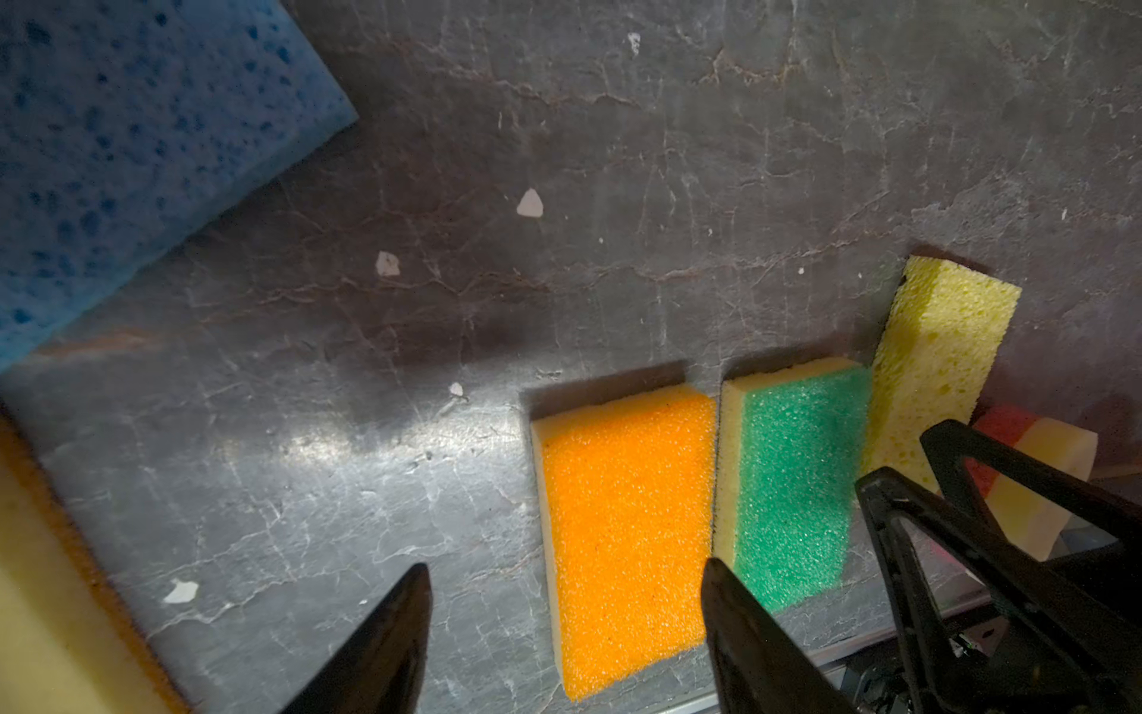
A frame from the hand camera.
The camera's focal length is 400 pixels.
How far from the camera would you say the orange-topped sponge at (624, 457) is, in inches? A rough figure will do. Answer: 6 inches.
How long is the orange-topped sponge at (624, 457), measured along its longest visible side, in inches? A rough figure will do. Answer: 5 inches.
Farther one, the green sponge at (794, 412) or the blue sponge at (164, 102)? Answer: The green sponge.
